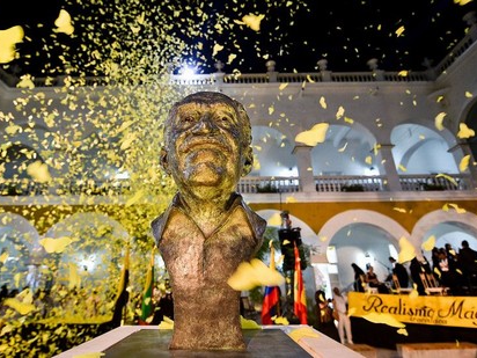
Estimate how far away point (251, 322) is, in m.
2.686
